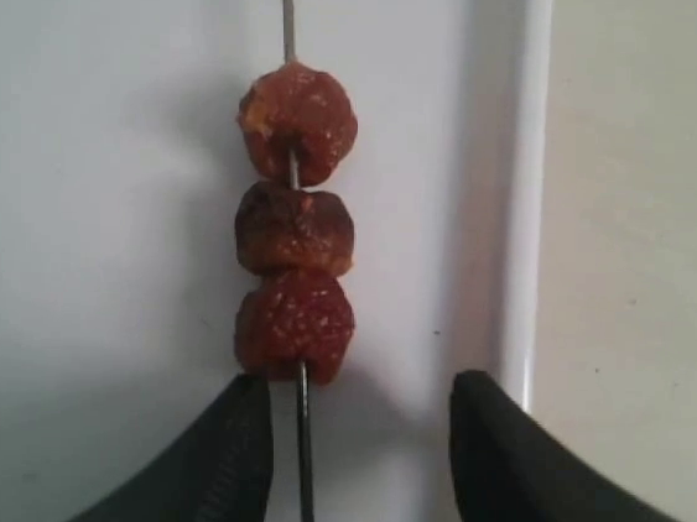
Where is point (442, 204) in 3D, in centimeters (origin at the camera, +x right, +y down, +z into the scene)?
(2.2, -1.3, 14.4)

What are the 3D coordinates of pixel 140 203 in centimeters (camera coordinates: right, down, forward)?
(-4.9, -1.4, 14.6)

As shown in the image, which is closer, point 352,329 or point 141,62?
point 352,329

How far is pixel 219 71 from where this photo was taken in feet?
0.504

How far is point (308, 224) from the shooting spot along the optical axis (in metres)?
0.119

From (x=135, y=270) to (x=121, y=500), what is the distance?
7.5cm

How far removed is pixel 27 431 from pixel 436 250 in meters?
0.098

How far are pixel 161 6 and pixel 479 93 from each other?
0.084 m

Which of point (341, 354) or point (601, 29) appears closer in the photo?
point (341, 354)

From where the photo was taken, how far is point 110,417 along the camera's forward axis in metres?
0.135

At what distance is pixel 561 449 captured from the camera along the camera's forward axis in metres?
0.088

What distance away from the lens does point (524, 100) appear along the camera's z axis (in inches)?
6.01

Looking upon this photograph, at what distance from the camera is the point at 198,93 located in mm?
152

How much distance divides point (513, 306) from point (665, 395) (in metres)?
0.038

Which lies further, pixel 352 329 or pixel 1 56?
pixel 1 56

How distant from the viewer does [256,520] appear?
0.106m

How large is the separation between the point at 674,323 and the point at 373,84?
0.090 meters

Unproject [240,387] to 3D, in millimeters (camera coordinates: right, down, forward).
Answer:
(-19, 22, 109)

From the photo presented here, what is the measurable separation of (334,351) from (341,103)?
2.04 inches

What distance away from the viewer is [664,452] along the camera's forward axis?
13.3 cm

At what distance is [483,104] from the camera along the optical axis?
0.485 ft
